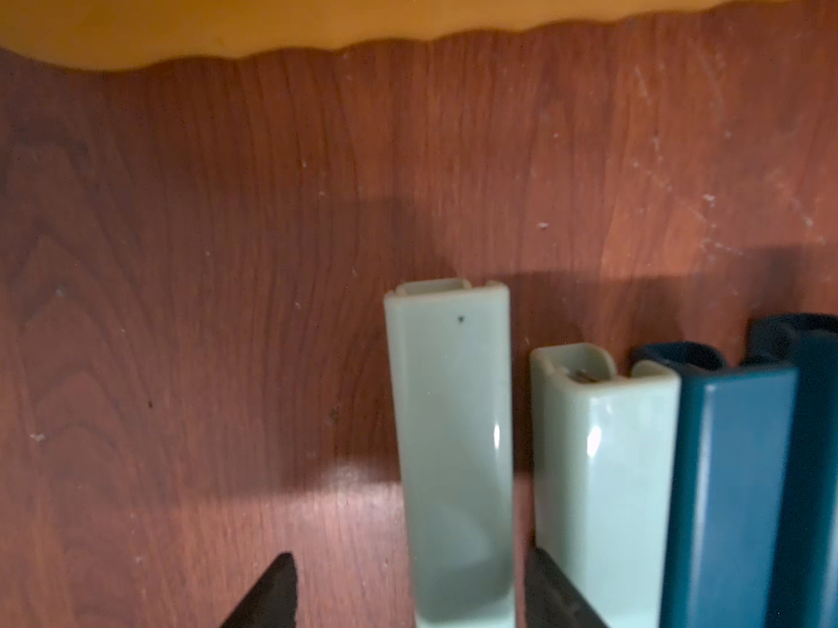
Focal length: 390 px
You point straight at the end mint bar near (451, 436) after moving 0.3 in right and 1.1 in up.
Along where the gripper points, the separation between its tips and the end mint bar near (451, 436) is 0.3 in.
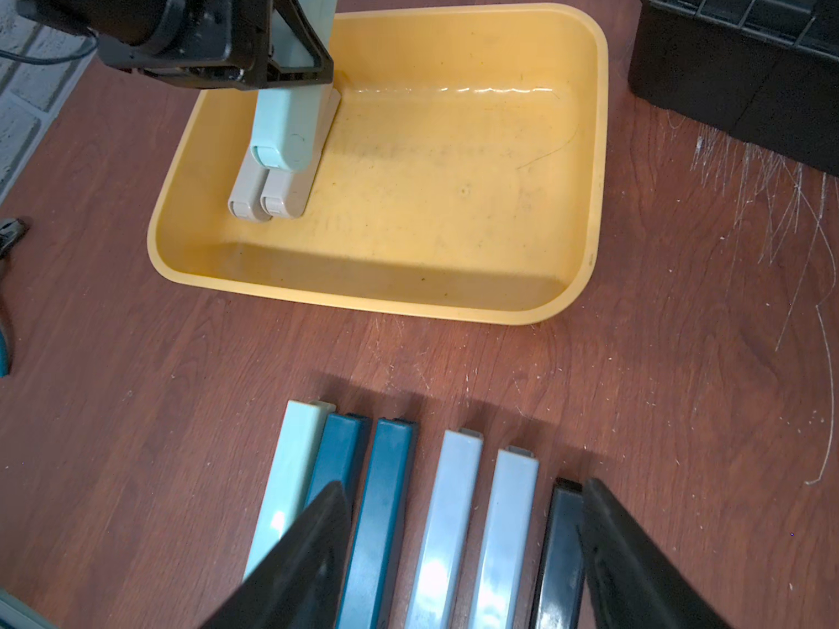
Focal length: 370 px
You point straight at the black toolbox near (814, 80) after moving 8.6 in right and 3.7 in up.
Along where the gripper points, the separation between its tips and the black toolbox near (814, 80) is 8.2 in.
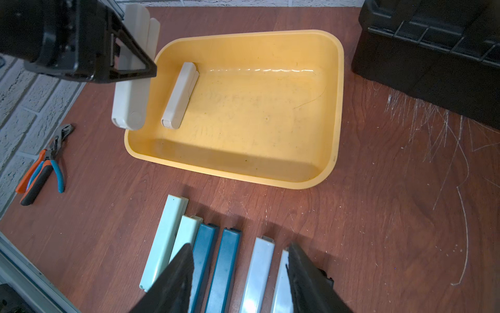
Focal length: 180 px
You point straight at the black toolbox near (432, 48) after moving 8.7 in right and 3.9 in up.
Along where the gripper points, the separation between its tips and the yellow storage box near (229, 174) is 5.7 in.
